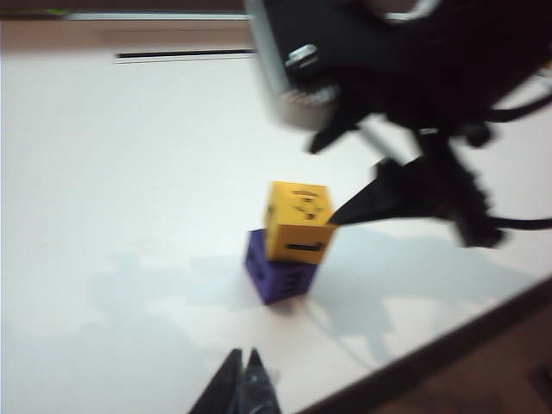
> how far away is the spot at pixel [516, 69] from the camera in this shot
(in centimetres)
17.9
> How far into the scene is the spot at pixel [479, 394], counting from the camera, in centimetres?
119.2
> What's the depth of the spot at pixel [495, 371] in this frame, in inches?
49.6
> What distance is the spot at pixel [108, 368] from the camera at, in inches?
11.7
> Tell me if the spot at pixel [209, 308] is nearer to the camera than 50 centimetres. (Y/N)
Y.
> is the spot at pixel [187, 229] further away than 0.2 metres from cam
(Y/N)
Y.
